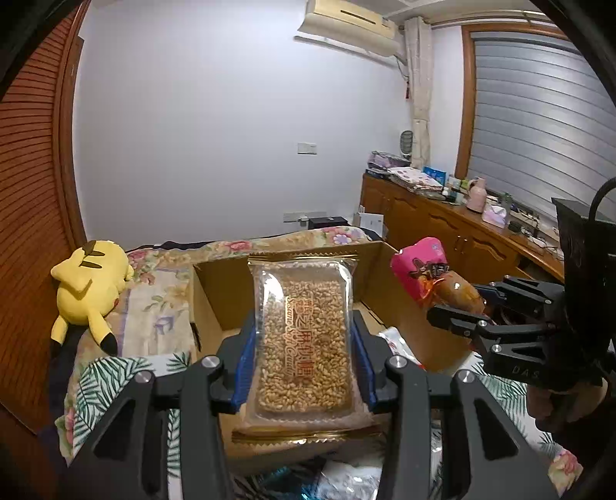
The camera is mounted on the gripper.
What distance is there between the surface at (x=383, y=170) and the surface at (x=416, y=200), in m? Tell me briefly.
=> roughly 0.48 meters
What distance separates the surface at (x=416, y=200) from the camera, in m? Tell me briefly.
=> Roughly 1.58 meters from the viewpoint.
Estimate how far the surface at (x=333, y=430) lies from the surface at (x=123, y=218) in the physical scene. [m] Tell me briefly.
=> That's roughly 2.05 meters.
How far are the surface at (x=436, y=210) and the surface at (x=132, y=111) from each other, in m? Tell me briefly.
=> Looks like 2.28 meters.
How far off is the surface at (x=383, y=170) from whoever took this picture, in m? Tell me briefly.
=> It's roughly 1.90 meters from the lens.
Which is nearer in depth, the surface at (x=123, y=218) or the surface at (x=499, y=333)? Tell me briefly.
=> I'd say the surface at (x=499, y=333).
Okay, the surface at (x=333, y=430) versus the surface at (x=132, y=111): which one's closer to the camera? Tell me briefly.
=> The surface at (x=333, y=430) is nearer the lens.
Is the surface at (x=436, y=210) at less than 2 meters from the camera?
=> Yes
